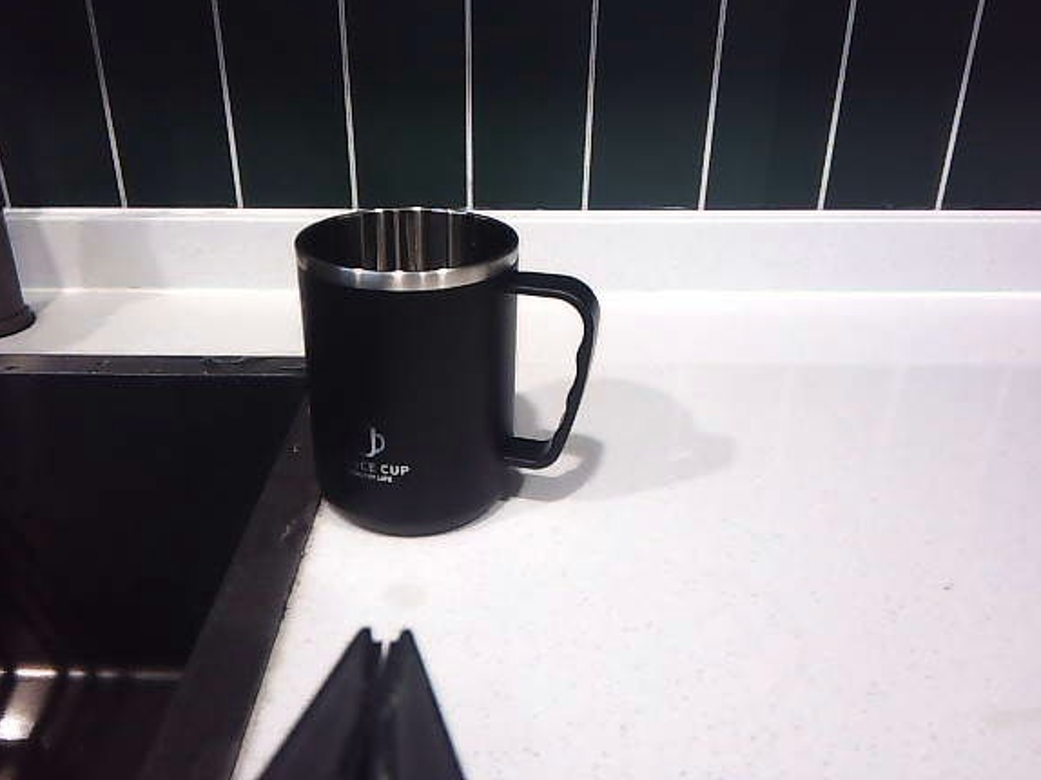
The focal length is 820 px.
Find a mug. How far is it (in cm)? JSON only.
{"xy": [410, 372], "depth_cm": 29.2}
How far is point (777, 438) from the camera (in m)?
0.39
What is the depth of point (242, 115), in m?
0.53
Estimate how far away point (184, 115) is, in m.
0.53
